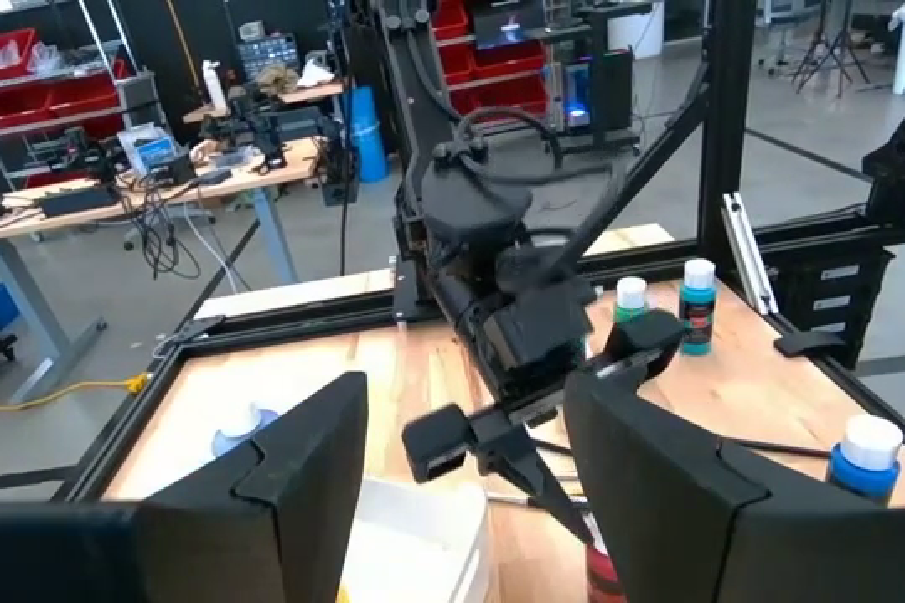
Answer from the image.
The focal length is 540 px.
Should the hand be moved left or right to match up with the white cap at (872, 443)?
(A) left
(B) right
B

how far up or down should you move the gripper, in its own frame, to line up on the white cap at (872, 443)?
(A) 13.1 cm up
(B) 13.1 cm down
B

Estimate the camera's range to the white cap at (872, 443).
(A) 32.1 cm
(B) 71.5 cm
(C) 47.9 cm
(D) 106.6 cm
A

